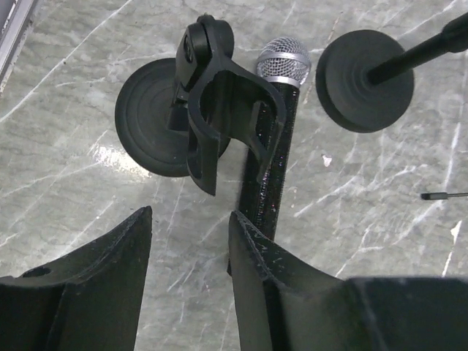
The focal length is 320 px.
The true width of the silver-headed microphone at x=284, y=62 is 48 mm.
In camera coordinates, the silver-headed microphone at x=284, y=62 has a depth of 283 mm.
